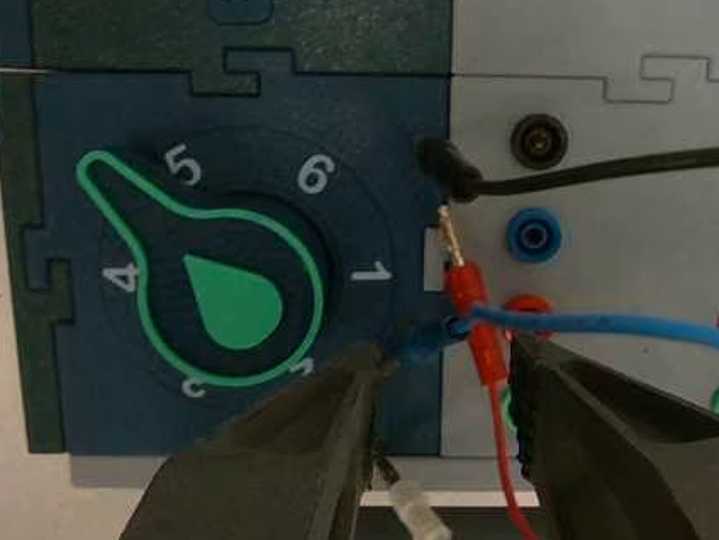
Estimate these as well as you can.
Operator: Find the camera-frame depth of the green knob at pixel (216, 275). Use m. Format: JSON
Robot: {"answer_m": 0.161}
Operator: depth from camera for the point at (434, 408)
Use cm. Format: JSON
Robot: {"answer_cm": 19.0}
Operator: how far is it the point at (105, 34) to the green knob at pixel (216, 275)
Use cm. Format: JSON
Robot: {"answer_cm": 6.4}
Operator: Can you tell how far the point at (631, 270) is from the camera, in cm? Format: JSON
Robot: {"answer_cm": 17.8}
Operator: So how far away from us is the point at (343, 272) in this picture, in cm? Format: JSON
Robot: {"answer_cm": 18.2}
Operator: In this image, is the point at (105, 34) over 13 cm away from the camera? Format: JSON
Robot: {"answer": true}
